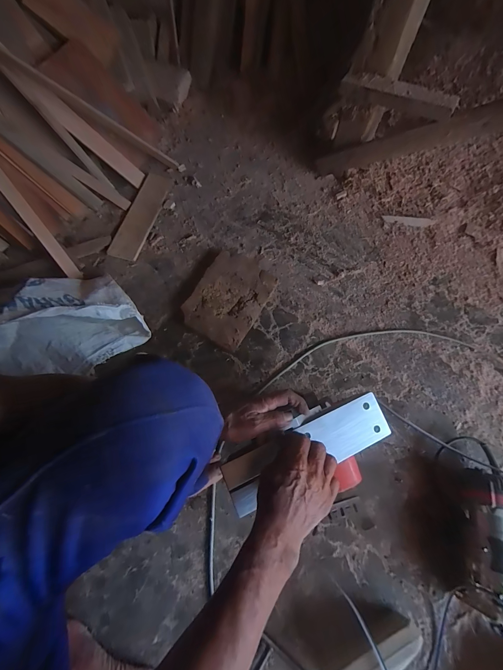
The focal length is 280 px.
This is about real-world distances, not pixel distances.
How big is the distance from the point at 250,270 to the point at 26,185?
605mm

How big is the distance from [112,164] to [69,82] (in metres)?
0.19

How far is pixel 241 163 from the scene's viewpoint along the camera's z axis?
0.88 m

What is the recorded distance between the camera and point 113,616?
1.559 ft

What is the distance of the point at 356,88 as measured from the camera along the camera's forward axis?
0.64m

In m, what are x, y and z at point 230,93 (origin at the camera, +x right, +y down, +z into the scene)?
(-0.072, -0.816, 0.956)

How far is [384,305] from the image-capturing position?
27.95 inches

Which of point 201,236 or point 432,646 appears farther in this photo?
point 201,236

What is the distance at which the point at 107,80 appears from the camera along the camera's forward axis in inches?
31.31

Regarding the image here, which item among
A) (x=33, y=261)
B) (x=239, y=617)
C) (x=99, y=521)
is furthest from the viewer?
(x=33, y=261)

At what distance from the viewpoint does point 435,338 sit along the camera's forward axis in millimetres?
671

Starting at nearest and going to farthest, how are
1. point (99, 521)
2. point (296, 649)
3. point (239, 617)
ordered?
1. point (99, 521)
2. point (239, 617)
3. point (296, 649)

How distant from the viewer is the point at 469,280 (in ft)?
2.40

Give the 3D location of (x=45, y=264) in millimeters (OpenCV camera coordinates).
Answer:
(-524, -179, 720)

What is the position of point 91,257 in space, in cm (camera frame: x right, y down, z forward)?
(-41.8, -20.1, 73.8)

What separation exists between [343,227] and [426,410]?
515mm

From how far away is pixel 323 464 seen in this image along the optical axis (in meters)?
0.37

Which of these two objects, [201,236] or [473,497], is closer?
[473,497]

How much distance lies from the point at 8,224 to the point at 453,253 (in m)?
1.12

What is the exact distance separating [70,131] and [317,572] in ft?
3.63

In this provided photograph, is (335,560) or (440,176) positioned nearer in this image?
(335,560)

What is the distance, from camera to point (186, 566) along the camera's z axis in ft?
1.65

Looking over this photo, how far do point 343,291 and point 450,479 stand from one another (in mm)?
451
